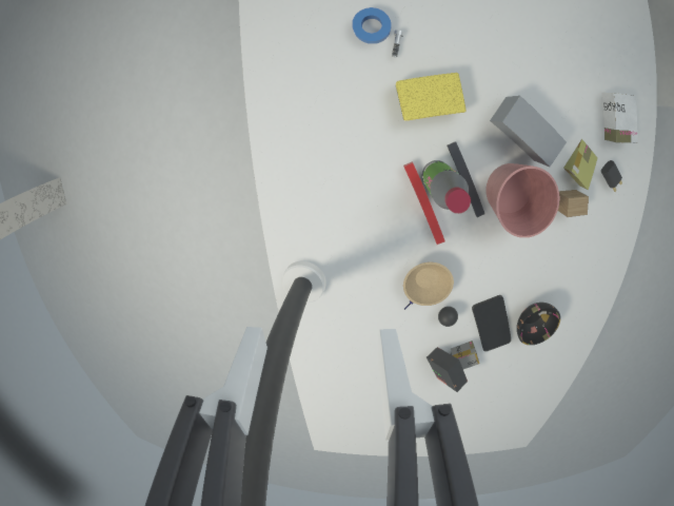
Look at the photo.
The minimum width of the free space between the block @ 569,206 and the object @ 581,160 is 1.1cm.
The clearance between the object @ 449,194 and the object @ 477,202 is 1.1cm.
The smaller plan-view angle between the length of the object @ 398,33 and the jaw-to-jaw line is 80°.
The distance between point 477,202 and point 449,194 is 18.3cm.
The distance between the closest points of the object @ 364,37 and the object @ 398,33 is 0.6cm.
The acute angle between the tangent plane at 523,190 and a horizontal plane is 0°.
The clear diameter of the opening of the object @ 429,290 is 8.8cm.
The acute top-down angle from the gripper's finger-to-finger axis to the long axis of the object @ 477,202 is 60°.
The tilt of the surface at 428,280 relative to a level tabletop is 0°.
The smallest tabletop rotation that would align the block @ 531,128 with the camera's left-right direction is 30°.
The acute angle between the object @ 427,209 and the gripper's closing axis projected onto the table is 63°.
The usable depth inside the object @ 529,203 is 8.1cm.
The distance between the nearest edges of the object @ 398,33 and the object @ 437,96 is 4.2cm.
